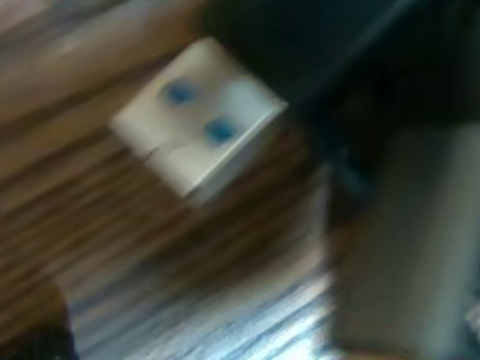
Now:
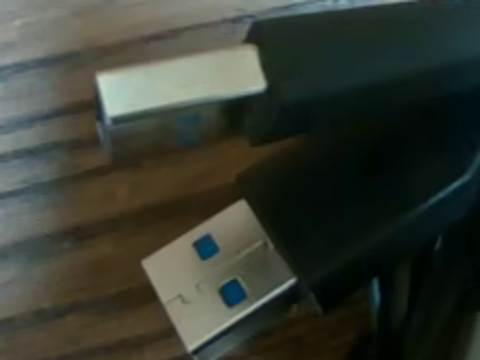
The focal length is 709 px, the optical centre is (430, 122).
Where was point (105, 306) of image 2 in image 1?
out of view
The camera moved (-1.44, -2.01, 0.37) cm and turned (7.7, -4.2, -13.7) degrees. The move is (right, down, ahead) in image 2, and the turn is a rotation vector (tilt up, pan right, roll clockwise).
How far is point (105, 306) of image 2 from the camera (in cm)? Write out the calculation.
Same point in image 1: out of view, so can't triangulate
Estimated depth ≈ 8.9 cm
